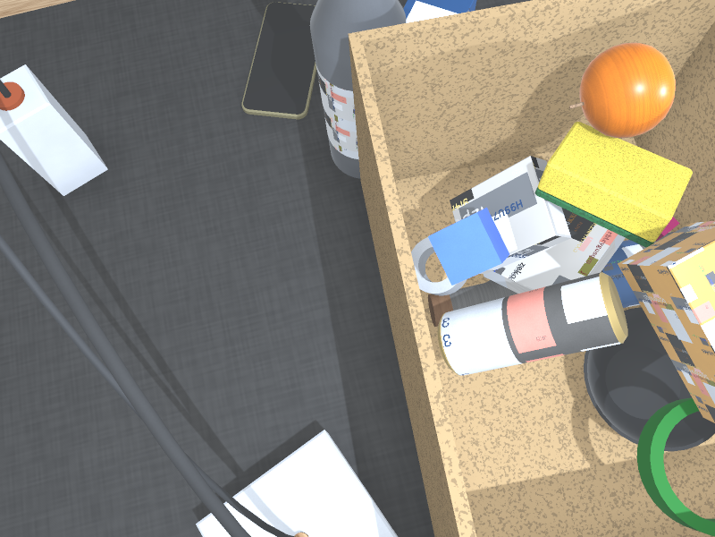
### Let me know the depth of the can @ column 534, row 326. Measure in cm. Digits only.
43.7

### Of the phone @ column 281, row 63 and the block @ column 469, row 246, which is a longer way from the camera?
phone

### Which of these two is further from the camera: point column 380, row 102, point column 438, row 195?
point column 438, row 195

### What's the distance to the box @ column 517, row 209 from the camera position (cm)? Digits only.
47.6

### Checking: how far is point column 359, row 171 from my camera right now (cm)? Digits only.
61.9

### What's the as-the-crow-flies distance from the box @ column 517, row 209 to the phone @ column 281, row 63 (cm)? Digits only.
34.7

